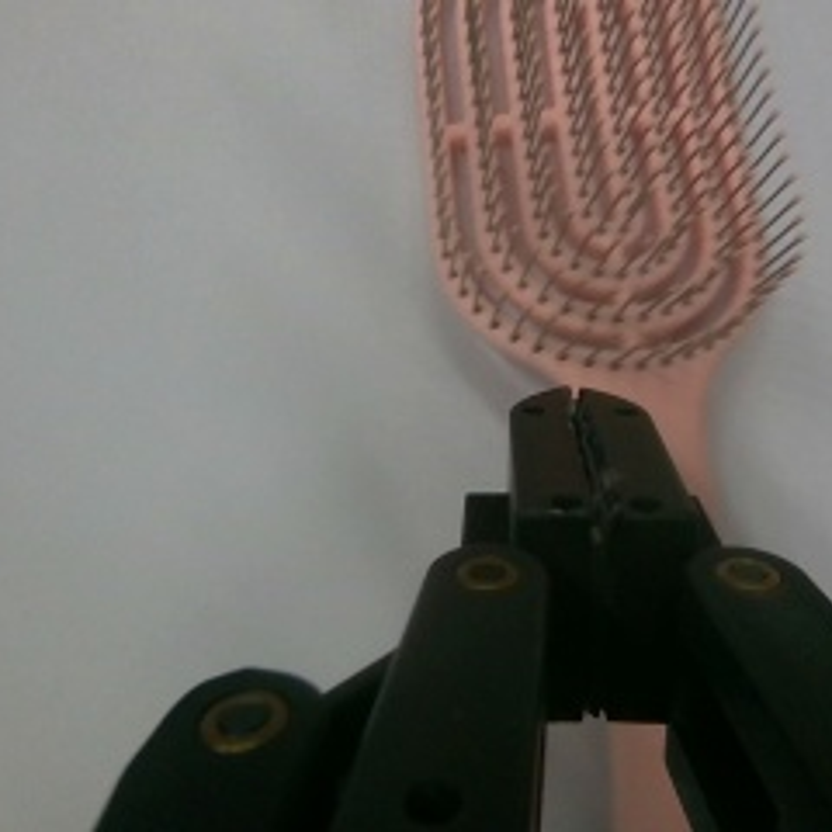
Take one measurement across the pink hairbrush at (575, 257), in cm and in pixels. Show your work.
Physical span ≈ 8.1 cm
Endpoints: (439, 264), (799, 247)
Apparent span = √((799 - 439)² + (264 - 247)²) = 360 px
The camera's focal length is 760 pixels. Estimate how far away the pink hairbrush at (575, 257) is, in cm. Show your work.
Depth = focal length × physical span / apparent span = 760 × 8.1 / 360 = 17.1 cm
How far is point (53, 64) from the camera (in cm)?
16.2
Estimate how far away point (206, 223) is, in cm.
15.8
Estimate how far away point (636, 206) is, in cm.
15.5
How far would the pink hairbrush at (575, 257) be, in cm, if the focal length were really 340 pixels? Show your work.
Depth = focal length × physical span / apparent span = 340 × 8.1 / 360 = 7.7 cm
